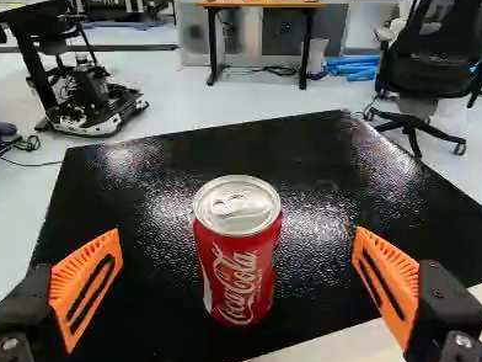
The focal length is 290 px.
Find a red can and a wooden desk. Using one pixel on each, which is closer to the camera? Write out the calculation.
Red can: at (237, 277), depth: about 18.5 cm
Wooden desk: at (272, 3), depth: about 227.5 cm
Depths: 18.5 < 227.5
Closer: red can
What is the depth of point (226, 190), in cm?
19.2
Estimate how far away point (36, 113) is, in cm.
238.8
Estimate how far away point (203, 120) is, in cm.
224.1
